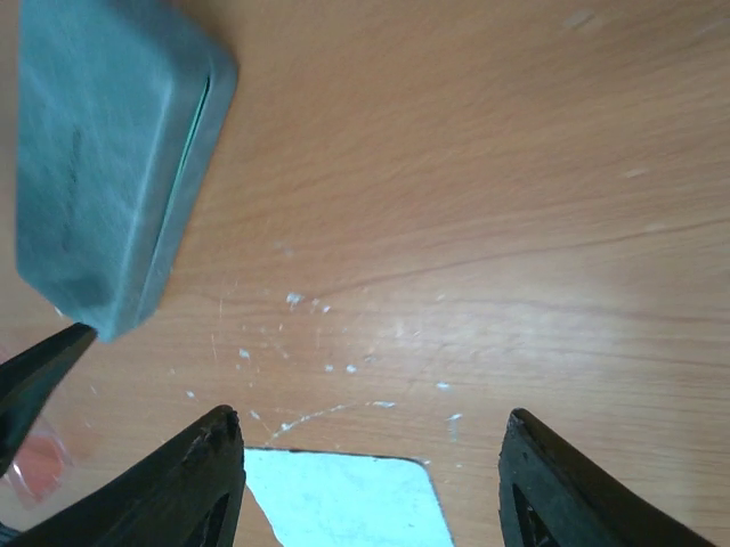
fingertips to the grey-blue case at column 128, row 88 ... 5 inches
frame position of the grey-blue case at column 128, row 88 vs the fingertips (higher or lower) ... higher
